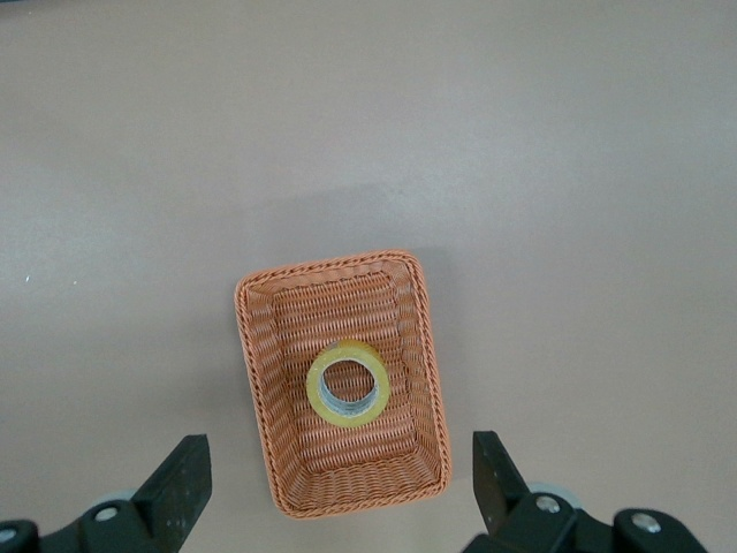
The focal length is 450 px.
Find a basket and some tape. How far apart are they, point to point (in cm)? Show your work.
Basket: pixel (326, 469), depth ≈ 65.4 cm
Tape: pixel (341, 414), depth ≈ 59.5 cm
Gap across the image ≈ 10.3 cm
Depth gap = 65.4 − 59.5 = 5.9 cm
Distance = √(gap across the image² + depth gap²) = √(10.3² + 5.9²) = 11.9 cm
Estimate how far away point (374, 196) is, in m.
0.62
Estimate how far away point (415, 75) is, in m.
0.60
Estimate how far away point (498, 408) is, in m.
0.65
